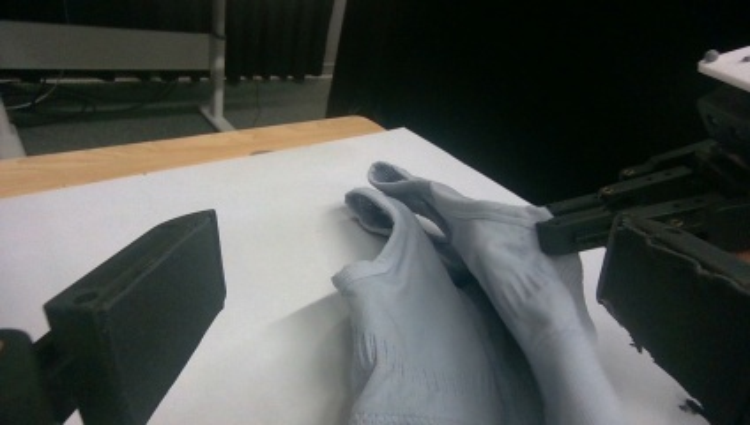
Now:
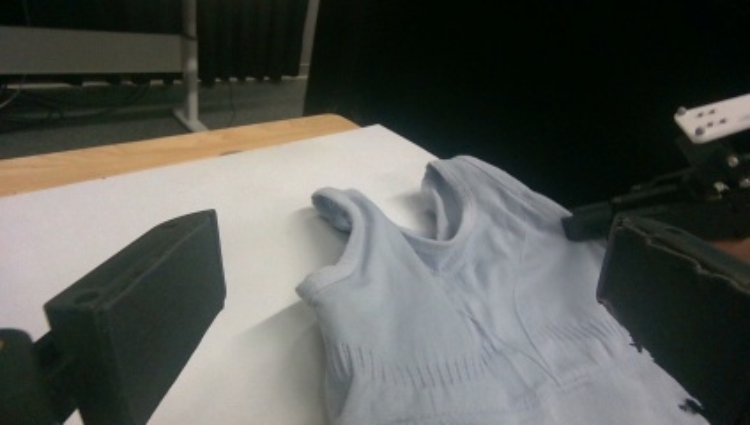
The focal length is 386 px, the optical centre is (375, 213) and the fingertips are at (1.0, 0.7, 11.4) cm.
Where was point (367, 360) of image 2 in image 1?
[390, 352]
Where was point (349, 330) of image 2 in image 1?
[377, 322]
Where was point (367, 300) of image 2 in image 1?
[397, 297]
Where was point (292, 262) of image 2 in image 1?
[324, 259]
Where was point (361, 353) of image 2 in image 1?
[386, 345]
